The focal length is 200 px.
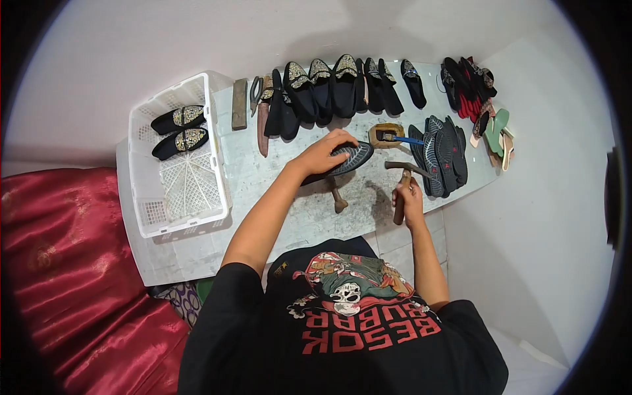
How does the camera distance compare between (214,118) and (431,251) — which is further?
(214,118)

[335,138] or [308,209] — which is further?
[308,209]

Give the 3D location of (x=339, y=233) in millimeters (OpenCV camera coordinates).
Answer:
(101, 122, 706)

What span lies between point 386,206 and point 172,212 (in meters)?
0.82

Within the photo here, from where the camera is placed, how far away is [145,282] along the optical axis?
0.64m

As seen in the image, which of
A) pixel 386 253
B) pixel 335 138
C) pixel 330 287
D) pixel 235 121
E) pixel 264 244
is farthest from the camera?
pixel 386 253

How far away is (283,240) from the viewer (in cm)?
69.8

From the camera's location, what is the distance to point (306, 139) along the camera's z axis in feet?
2.31

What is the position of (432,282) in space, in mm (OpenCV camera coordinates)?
(289, 200, 389)

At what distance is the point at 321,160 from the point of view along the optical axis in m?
0.47

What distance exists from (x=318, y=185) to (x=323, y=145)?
0.24 m

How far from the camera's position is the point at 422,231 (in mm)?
449

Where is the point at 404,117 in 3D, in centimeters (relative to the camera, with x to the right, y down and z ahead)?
(38.9, -33.3, 72.8)

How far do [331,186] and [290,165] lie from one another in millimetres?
252

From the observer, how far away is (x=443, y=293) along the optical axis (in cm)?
37.3

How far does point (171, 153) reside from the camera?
645 mm

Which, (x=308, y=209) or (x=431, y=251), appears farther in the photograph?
(x=308, y=209)

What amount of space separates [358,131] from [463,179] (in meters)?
0.53

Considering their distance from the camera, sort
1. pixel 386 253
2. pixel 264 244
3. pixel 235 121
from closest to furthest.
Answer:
pixel 264 244
pixel 235 121
pixel 386 253

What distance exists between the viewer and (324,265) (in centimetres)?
41.0

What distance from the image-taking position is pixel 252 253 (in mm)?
367

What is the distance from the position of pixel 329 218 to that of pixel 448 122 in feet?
2.21

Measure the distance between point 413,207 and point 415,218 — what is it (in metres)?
0.03
